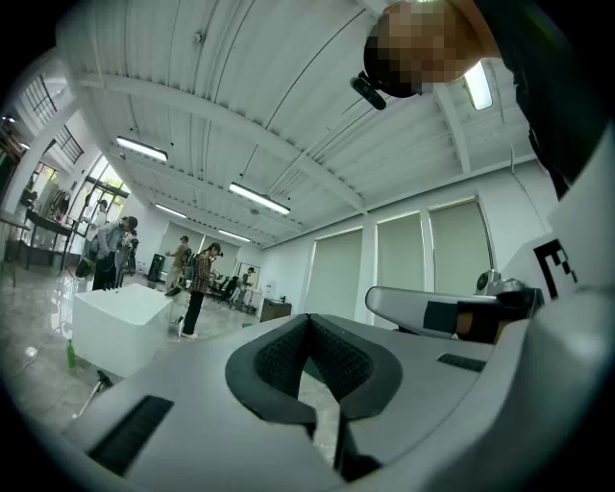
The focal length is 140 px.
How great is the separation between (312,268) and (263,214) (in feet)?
5.977

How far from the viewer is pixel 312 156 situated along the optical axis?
1.870 metres

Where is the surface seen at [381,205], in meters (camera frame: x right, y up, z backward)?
(1.275, 0.677, -2.302)

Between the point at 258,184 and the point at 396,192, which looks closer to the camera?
the point at 396,192

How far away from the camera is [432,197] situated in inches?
70.98

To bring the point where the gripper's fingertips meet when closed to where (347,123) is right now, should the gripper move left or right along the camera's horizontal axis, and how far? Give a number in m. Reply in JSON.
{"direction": "right", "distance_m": 0.433}

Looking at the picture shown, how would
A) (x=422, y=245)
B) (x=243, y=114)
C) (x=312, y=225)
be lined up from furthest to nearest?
(x=312, y=225) → (x=422, y=245) → (x=243, y=114)

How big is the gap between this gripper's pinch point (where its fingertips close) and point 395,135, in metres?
2.030

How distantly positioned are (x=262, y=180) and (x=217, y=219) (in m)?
2.972

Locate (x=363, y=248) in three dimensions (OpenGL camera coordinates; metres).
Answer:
(1.018, -0.075, -2.555)

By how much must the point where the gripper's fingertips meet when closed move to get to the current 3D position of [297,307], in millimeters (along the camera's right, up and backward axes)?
(-271, -1534, -3320)

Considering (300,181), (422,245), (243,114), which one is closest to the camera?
(243,114)

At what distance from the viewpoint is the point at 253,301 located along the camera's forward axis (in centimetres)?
496.4

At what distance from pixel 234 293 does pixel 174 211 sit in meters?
3.577

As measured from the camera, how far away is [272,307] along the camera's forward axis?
3.414m

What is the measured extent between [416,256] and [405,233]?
0.422 metres

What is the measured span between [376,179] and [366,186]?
233mm

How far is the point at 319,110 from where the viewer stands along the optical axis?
4.016 ft

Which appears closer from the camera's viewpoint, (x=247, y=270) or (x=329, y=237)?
(x=329, y=237)

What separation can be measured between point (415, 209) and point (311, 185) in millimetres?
1797

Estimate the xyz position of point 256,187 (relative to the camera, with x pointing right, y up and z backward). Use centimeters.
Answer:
(-105.3, 114.8, -274.6)

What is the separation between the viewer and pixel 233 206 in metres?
3.628

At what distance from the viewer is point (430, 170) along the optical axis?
1.550 metres

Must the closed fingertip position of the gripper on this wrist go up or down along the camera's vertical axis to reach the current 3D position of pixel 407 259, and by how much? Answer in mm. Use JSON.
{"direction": "down", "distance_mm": 187}

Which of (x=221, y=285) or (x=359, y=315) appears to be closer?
(x=359, y=315)

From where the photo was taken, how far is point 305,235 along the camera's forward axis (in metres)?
4.227

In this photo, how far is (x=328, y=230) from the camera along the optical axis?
354.3cm
